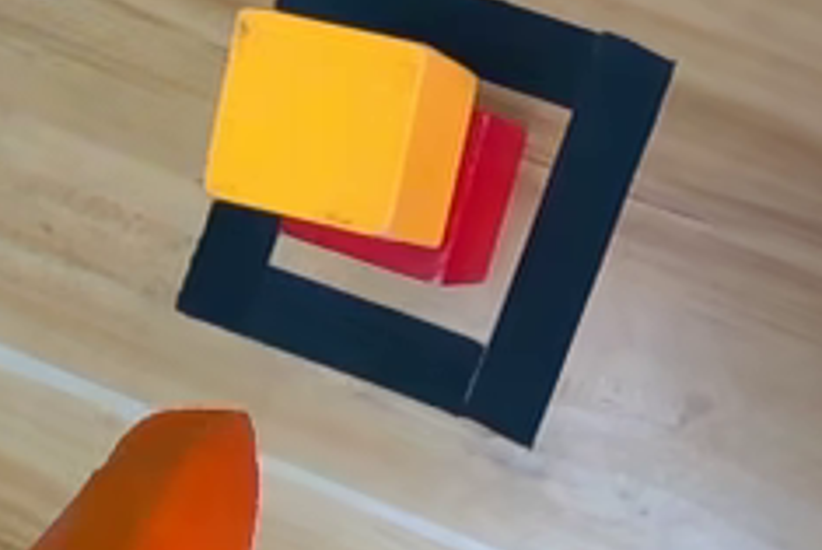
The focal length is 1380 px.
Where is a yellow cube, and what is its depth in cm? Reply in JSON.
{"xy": [344, 124], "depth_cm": 26.7}
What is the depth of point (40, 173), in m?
0.365
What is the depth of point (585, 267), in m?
0.343
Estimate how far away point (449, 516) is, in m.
0.354
